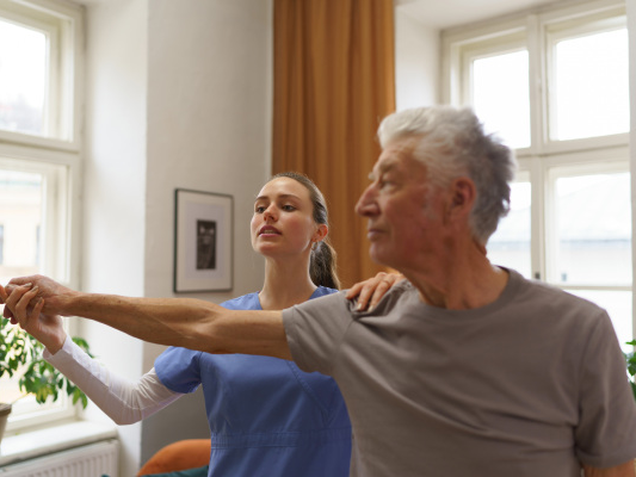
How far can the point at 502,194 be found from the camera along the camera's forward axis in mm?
969

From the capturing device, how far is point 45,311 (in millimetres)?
1317

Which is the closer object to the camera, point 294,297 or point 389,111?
point 294,297

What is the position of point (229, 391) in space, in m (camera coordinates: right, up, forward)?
(-0.21, -0.36, 1.44)

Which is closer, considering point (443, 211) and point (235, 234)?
point (443, 211)

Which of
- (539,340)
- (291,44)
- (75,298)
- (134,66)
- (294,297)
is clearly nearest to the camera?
(539,340)

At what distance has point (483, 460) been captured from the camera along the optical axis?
90 centimetres

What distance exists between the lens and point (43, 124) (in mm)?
3251

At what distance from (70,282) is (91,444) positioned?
33.2 inches

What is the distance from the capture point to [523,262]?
341 centimetres

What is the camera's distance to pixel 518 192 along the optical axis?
3.41 m

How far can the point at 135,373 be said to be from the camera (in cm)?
303

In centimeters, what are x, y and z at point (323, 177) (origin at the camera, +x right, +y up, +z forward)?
(3, 35, 345)

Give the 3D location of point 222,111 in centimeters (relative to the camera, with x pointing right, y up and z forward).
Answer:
(-54, 72, 348)

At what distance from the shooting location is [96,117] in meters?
3.28

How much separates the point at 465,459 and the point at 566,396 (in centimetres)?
17

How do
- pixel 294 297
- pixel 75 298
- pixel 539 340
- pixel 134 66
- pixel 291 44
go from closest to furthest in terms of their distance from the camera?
pixel 539 340, pixel 75 298, pixel 294 297, pixel 134 66, pixel 291 44

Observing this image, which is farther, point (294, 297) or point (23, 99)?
point (23, 99)

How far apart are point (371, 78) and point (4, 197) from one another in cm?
199

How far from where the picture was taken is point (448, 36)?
3.65 m

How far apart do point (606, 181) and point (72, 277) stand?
9.31ft

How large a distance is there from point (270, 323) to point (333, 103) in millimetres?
2534

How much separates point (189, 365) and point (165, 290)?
1.68 metres
